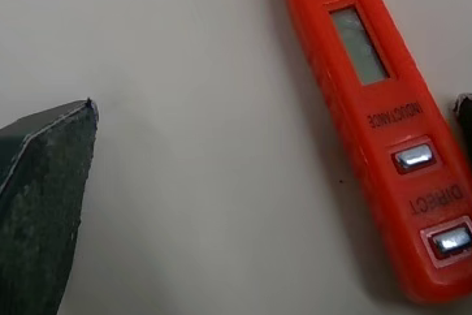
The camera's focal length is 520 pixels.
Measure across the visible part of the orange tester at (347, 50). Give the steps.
Actual span ≈ 1.7 cm
Edge pixels: (313, 68), (396, 27)
Apparent span = sqrt((396 - 313)^2 + (68 - 27)^2) = 93 px
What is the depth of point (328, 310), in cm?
8.7
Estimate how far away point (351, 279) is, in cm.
8.9
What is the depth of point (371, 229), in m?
0.092
